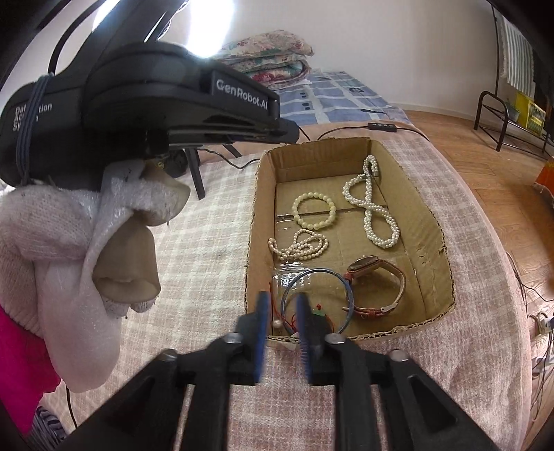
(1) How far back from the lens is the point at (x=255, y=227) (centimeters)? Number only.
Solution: 20.7
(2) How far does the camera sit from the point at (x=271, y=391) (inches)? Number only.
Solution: 6.3
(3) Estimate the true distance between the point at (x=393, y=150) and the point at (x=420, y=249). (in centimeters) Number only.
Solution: 24.7
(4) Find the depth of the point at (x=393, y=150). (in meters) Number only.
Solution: 0.337
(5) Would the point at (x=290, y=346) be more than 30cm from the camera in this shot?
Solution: No
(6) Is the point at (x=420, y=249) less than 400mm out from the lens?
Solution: Yes
